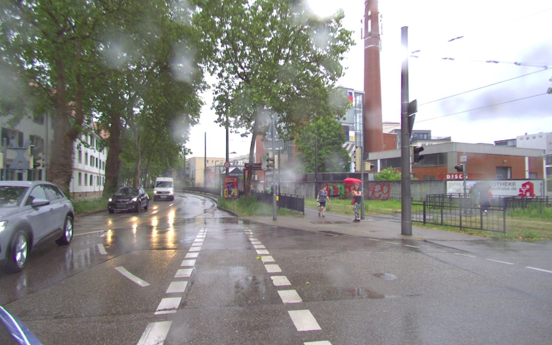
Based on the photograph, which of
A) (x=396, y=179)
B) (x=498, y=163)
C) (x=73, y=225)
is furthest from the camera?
(x=498, y=163)

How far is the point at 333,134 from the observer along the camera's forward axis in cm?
4903

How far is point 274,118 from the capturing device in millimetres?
14608

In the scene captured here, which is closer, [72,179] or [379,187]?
[72,179]

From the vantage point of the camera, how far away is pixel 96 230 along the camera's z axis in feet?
35.8

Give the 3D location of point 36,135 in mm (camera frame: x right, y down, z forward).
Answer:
(-23399, -3491, 29948)

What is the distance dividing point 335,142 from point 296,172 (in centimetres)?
751

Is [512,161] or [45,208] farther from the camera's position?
[512,161]

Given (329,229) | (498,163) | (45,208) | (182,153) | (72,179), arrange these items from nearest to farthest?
1. (45,208)
2. (329,229)
3. (72,179)
4. (498,163)
5. (182,153)

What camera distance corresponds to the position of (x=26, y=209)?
583cm

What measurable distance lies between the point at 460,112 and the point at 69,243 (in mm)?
20036

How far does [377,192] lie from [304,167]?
23398mm

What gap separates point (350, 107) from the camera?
1838 centimetres

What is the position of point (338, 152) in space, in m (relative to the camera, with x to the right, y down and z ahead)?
(9.73, -3.01, 49.21)

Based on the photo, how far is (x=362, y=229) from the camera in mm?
11258

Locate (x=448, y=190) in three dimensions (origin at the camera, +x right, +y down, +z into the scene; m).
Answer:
(12.52, 1.28, 23.07)

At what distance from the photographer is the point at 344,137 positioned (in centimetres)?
5005

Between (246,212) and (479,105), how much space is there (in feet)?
47.3

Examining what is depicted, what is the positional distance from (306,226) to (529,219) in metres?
10.8

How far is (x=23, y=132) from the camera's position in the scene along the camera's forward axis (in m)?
27.8

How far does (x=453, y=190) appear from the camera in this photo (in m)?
23.0

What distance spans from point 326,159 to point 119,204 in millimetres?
35242

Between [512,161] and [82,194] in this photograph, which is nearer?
[512,161]
